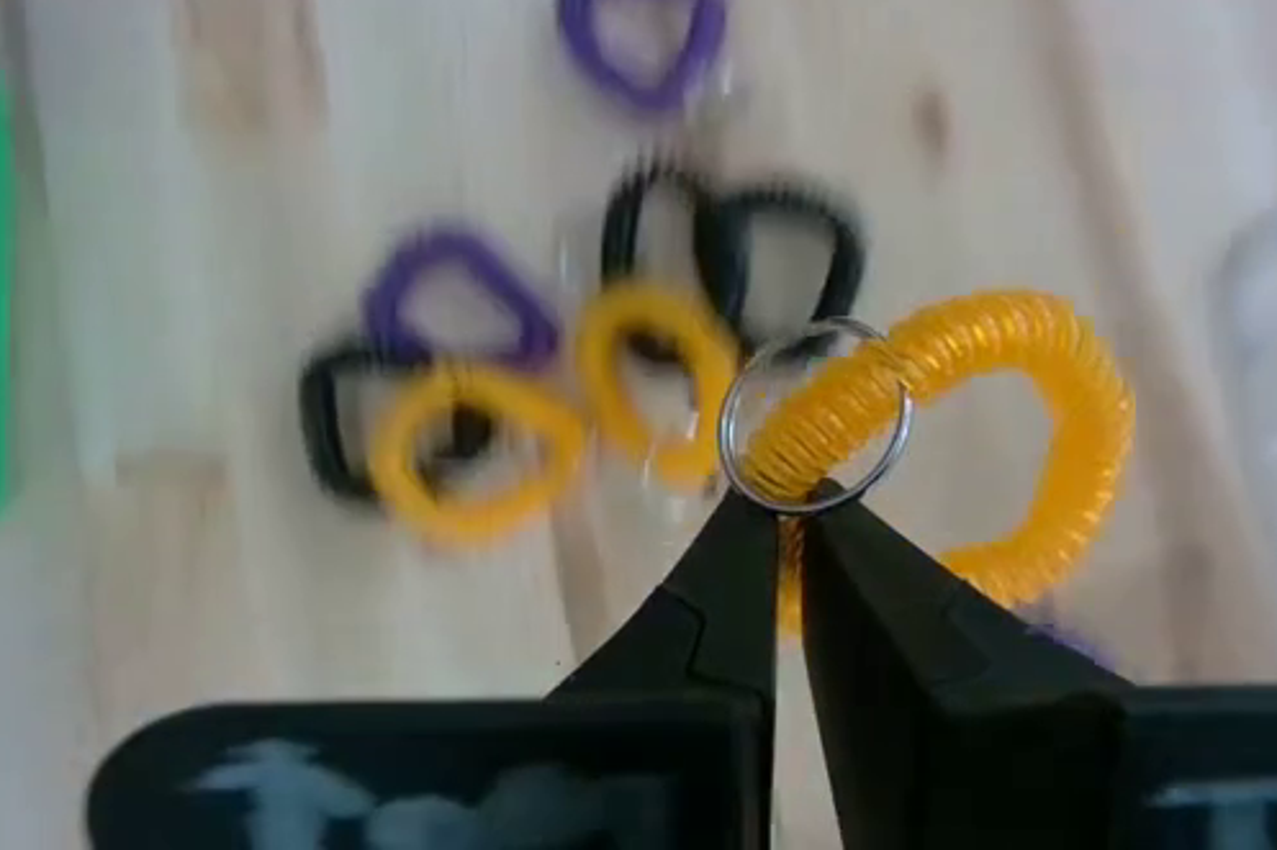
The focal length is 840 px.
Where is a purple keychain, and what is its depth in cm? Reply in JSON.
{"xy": [448, 245], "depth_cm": 23.8}
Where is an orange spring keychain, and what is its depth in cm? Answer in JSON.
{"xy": [995, 332], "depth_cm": 10.5}
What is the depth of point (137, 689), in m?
0.23
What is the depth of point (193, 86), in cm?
24.7
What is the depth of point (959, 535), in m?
0.23
